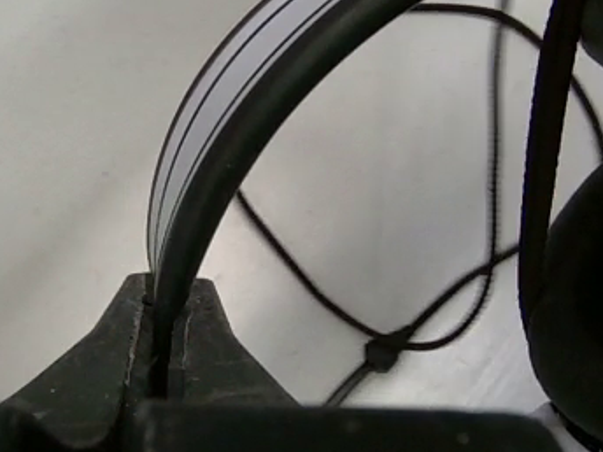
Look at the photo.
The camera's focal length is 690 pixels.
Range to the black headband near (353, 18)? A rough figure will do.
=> 10 cm.
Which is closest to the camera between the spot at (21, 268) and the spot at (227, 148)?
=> The spot at (227, 148).
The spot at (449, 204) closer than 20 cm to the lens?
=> Nope.
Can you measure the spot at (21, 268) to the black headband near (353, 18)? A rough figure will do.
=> 29 cm.
